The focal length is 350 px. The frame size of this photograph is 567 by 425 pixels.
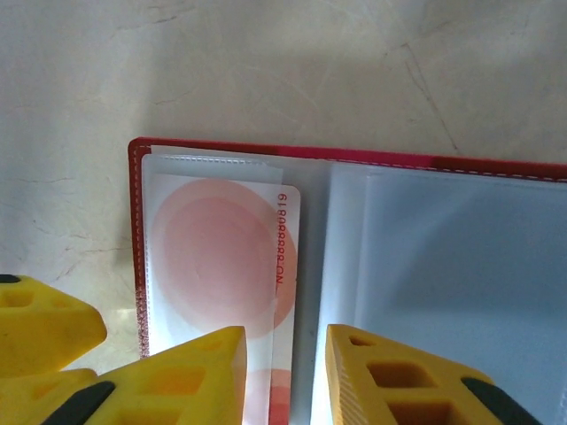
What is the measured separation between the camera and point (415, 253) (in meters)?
0.087

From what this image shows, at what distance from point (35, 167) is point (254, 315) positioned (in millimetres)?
129

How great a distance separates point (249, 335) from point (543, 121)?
99 millimetres

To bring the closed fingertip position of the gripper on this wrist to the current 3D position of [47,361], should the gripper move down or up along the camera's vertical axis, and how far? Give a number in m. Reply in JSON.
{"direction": "down", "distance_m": 0.019}

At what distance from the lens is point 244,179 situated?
0.103 meters

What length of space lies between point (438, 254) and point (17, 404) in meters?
0.114

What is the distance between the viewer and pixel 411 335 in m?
0.091

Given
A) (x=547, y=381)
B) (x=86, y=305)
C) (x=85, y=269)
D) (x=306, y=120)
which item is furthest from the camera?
(x=85, y=269)

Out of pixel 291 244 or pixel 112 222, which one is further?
pixel 112 222

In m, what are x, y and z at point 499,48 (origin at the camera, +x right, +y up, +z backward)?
(0.053, 0.040, -0.082)

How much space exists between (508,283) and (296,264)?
2.09 inches

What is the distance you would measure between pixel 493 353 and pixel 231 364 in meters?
0.063

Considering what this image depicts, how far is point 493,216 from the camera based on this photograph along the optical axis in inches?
3.12

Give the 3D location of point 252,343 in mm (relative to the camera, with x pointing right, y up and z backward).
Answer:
(-9, -42, -111)

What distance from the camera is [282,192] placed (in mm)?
100

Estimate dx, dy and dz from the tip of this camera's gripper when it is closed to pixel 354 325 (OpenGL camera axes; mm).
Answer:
(20, 4, -5)

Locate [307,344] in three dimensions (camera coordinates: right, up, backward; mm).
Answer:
(9, -40, -106)

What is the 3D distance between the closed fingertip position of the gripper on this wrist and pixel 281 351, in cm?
1.8

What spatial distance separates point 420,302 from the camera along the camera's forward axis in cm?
8.8

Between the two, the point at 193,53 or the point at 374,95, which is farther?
the point at 193,53

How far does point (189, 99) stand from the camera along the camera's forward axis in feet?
0.395

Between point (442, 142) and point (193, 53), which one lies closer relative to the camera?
point (442, 142)

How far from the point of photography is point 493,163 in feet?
0.283

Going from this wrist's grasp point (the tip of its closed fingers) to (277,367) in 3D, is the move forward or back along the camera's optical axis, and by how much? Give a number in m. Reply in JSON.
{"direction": "forward", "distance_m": 0.017}

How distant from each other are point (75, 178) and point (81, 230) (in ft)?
0.076

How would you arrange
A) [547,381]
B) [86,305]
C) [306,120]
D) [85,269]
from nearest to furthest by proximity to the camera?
[547,381], [306,120], [86,305], [85,269]

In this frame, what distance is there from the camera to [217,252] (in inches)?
4.35
